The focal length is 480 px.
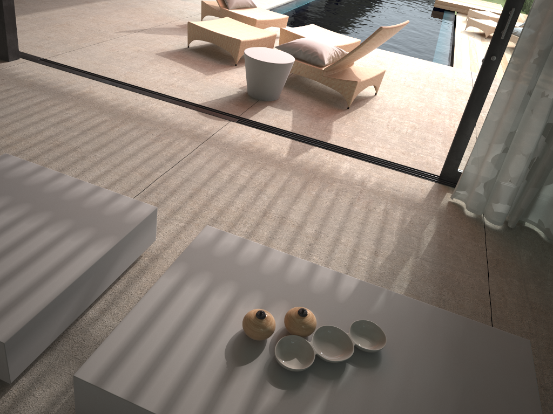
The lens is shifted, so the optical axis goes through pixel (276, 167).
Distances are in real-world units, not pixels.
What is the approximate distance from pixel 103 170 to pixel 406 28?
29.6 ft

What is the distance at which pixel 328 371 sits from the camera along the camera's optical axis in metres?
1.62

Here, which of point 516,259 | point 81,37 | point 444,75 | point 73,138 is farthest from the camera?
point 444,75

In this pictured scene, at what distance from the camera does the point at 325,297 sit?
193 centimetres

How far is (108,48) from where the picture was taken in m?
5.06

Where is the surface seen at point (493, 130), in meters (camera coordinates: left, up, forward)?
(-1.38, 0.23, 3.03)

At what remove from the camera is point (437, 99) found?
211 inches

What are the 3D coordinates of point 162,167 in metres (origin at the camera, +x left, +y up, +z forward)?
(0.73, -0.01, 3.08)

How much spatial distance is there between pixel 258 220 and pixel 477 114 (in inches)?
68.1

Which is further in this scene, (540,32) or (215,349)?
(540,32)

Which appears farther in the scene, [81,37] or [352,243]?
[81,37]

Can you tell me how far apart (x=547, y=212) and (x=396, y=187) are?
0.96 metres

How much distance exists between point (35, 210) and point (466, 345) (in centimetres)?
188

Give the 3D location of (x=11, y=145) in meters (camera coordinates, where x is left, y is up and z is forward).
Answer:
(1.68, 0.14, 3.02)

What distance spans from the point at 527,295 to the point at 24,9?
6.07m

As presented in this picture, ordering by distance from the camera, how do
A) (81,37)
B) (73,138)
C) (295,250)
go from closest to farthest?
(295,250) → (73,138) → (81,37)

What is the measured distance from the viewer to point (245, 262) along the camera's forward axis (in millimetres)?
2033

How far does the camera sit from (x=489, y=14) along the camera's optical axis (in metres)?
12.7

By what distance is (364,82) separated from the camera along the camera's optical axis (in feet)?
15.2

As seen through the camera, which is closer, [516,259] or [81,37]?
[516,259]

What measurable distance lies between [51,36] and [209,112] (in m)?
2.37

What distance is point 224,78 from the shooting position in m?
4.81

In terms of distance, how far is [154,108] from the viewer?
12.7 ft
